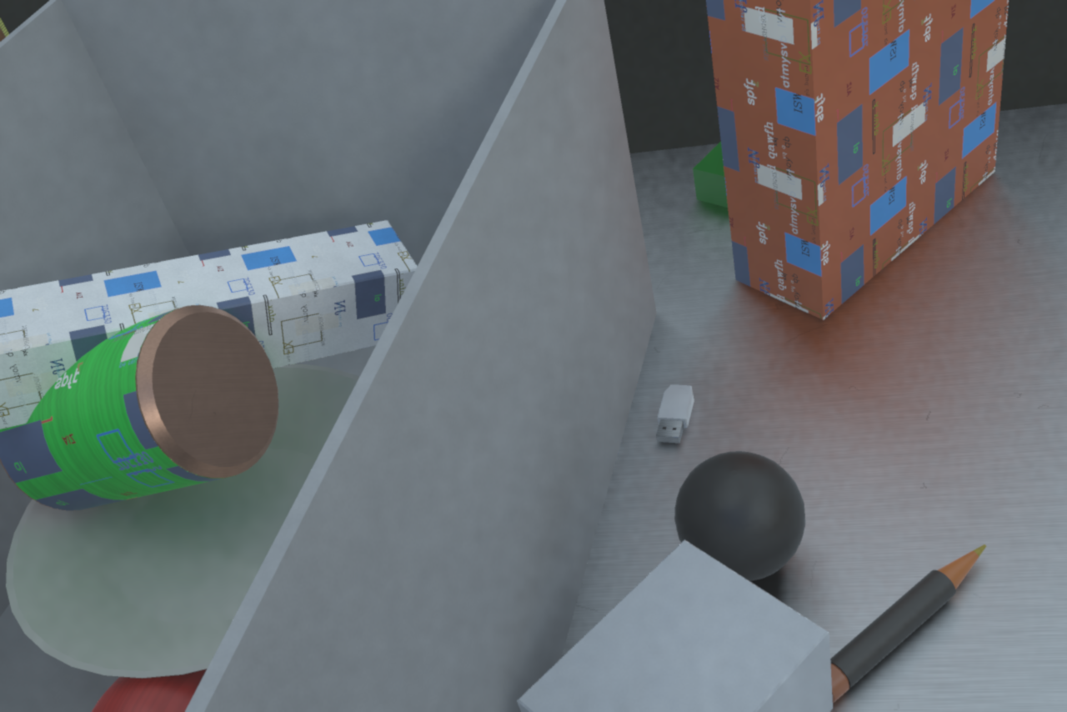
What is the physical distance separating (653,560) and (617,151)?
20.0cm

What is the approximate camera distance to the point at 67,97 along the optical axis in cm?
61.0

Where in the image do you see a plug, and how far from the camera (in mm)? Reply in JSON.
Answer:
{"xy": [674, 413], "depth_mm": 581}

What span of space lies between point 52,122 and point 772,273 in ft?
1.308

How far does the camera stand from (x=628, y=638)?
43.1 cm

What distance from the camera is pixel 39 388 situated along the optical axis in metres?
0.477

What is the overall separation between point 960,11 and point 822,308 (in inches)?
6.65

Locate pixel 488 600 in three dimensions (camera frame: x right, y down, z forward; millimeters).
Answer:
(-16, 88, 407)

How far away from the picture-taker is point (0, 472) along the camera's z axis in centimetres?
57.3

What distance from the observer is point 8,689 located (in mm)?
540

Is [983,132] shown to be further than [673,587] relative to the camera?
Yes

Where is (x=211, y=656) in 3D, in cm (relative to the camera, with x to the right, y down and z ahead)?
(-12.6, 11.8, 44.3)

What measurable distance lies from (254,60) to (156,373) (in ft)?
0.731

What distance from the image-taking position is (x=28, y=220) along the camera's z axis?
1.923ft

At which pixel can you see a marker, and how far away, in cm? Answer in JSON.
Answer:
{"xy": [898, 623], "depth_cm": 46.0}

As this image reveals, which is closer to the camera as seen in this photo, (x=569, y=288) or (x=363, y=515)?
(x=363, y=515)

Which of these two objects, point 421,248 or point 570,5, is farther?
point 421,248

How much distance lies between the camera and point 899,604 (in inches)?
18.33

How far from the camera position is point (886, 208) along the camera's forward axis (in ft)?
2.023
